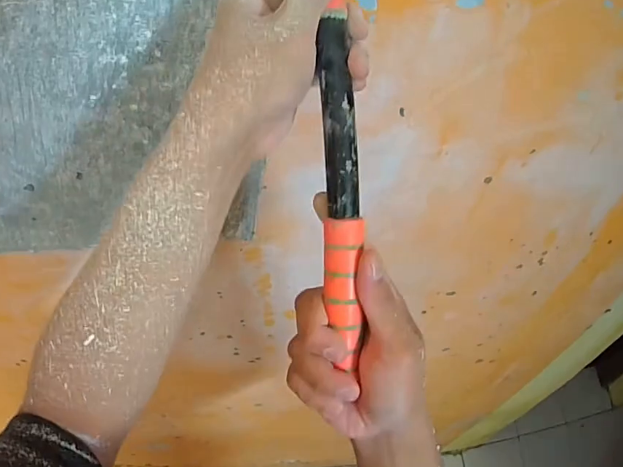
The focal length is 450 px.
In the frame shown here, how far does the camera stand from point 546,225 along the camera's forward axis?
54.6 cm

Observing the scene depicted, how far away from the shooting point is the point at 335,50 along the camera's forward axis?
238mm

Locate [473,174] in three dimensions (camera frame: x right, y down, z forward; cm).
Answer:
(17.5, -6.5, 45.4)

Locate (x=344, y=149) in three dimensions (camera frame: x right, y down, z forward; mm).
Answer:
(19, -46, 247)

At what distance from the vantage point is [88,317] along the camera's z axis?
24.2cm

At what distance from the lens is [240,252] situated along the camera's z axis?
0.490 m

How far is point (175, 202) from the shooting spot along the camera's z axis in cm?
23.2

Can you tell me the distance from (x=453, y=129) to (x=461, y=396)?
32.56 inches

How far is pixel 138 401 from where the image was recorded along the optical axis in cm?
27.6

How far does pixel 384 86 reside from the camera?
35.7cm

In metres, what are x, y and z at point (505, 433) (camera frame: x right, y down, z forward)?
(0.855, 0.780, 1.614)

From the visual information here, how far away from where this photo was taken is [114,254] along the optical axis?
238 mm

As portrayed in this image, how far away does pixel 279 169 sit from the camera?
40.9cm
